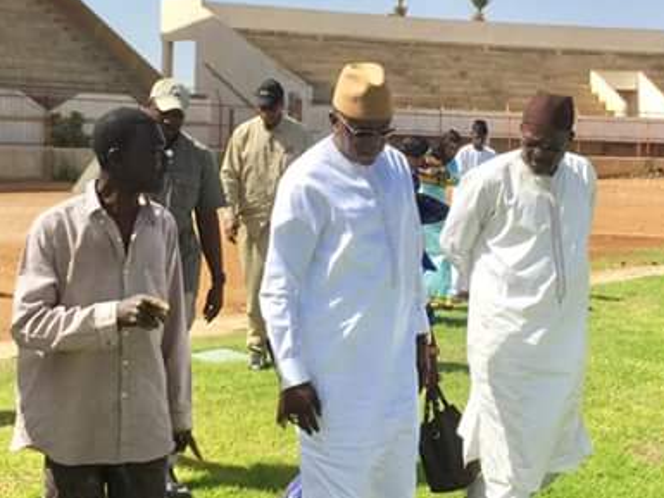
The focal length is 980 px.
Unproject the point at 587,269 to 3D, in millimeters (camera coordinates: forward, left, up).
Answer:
(3813, -979, -76)

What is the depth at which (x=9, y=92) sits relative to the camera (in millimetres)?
26464

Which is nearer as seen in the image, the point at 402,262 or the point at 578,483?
the point at 402,262

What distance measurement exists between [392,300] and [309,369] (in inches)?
13.9

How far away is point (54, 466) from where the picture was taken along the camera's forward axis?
303 cm

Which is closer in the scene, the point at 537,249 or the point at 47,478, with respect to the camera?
the point at 47,478

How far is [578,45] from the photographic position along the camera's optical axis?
43.9m

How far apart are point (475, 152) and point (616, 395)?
4.73 m

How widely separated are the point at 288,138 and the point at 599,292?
18.9ft

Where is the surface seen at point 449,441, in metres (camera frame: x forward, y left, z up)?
(3.94, -0.46, -0.76)

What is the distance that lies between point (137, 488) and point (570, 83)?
41.3 m

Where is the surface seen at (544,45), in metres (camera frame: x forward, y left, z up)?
(43.88, -9.56, 9.19)

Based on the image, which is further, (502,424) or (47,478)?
(502,424)

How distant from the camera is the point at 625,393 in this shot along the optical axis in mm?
6983

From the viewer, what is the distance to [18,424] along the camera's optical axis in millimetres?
3056

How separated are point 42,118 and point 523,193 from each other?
2524cm

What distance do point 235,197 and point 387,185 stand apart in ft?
14.1

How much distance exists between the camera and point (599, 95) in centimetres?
4140

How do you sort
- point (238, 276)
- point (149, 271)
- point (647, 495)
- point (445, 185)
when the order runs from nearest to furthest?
point (149, 271) < point (647, 495) < point (445, 185) < point (238, 276)

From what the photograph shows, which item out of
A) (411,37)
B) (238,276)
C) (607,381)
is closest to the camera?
(607,381)

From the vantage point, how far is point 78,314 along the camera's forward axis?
278 cm

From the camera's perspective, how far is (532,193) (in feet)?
12.2

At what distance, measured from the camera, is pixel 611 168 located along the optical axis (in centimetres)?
3524
